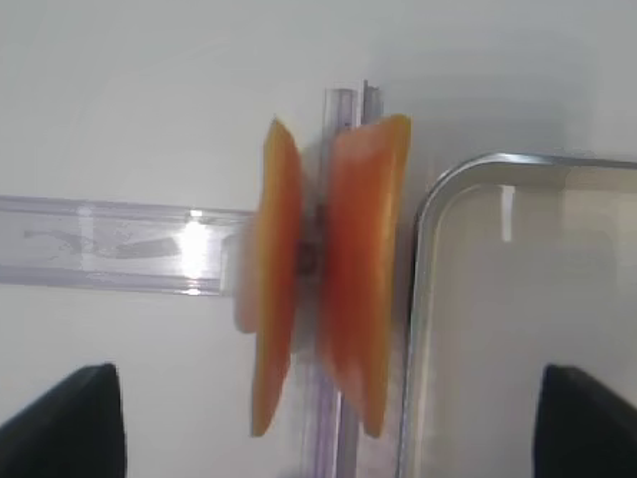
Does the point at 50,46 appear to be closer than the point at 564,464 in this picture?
No

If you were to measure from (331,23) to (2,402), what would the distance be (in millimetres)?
201

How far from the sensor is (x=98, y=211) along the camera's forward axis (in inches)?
11.06

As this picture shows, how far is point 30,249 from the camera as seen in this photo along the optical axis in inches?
11.14

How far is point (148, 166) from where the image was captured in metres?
0.279

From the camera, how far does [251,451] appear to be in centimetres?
28.7

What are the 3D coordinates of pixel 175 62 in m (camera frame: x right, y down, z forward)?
(-0.056, -0.069, 0.276)

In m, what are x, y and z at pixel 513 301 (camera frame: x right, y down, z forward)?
(0.078, 0.025, 0.281)

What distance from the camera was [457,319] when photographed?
282 mm

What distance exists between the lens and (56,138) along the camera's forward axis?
0.279 m

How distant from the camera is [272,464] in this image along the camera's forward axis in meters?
0.288

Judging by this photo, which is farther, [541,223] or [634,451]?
[541,223]

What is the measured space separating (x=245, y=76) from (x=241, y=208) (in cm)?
5.2

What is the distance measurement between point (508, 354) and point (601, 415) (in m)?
0.190

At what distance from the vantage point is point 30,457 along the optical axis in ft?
0.288

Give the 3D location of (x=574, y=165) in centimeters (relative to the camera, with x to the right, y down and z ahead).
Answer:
(9.3, -2.7, 25.6)

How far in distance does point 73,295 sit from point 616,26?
0.237 m

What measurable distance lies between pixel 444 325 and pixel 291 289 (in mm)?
73

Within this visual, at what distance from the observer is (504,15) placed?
0.269 meters

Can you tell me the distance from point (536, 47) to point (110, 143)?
170 mm

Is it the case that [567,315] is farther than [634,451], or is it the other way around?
[567,315]
